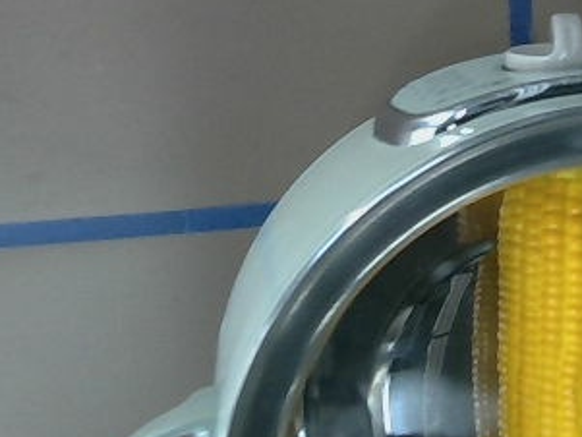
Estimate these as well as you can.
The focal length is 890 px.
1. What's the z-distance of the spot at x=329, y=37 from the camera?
35.9 centimeters
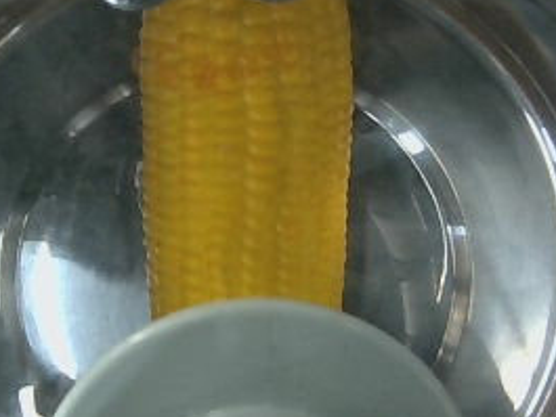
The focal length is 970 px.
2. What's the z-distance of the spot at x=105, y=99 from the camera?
26.4 centimeters
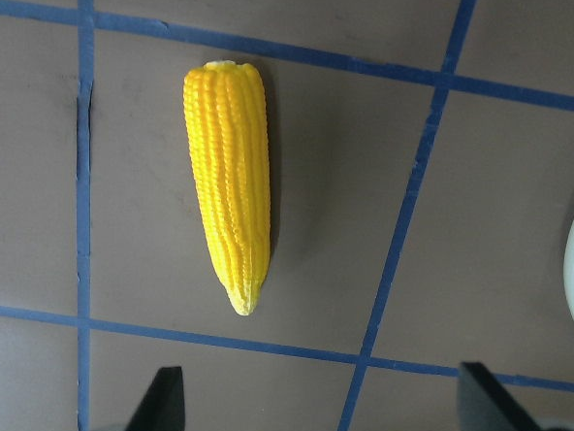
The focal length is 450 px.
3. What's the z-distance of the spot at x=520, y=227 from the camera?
34.5 centimeters
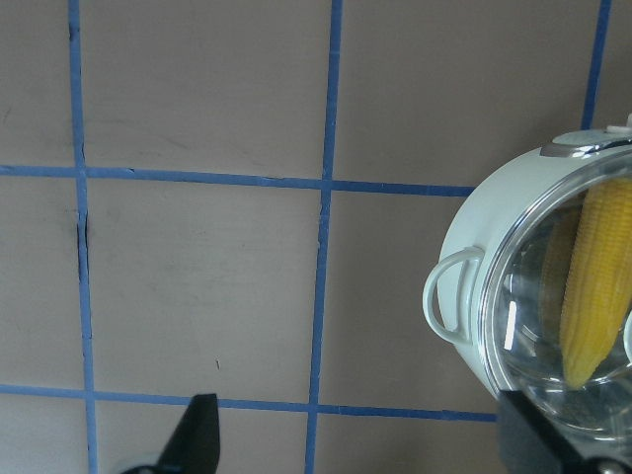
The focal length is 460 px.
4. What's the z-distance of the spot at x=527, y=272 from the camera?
41.6 centimeters
